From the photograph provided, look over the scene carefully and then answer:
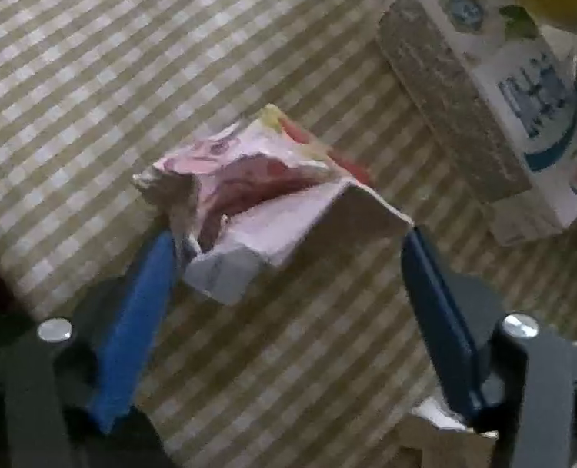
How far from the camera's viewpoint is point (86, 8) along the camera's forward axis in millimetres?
153

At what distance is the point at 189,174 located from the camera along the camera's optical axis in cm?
12.1

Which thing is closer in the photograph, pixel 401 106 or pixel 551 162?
pixel 551 162

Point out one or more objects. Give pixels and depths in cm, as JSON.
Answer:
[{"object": "crumpled pink wrapper", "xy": [257, 203], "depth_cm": 12.5}, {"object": "milk carton", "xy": [488, 95], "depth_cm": 14.8}]

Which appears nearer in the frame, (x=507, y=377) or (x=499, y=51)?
(x=507, y=377)

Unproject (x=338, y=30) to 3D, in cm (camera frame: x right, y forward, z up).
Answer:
(2.1, 17.9, 8.2)

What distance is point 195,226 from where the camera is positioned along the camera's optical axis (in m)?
0.121

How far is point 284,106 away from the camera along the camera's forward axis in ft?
0.555

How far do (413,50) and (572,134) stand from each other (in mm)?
72

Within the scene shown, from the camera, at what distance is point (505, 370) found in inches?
3.02

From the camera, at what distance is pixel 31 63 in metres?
0.146

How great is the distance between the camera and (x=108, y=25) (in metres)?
0.155

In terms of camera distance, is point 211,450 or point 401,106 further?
point 401,106

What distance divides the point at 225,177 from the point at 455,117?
0.096m

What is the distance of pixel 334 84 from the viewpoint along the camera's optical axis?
0.575ft

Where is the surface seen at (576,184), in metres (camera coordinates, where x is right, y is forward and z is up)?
(0.108, 0.155, 0.013)

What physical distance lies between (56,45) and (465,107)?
0.153 meters

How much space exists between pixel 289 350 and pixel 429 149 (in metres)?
0.095
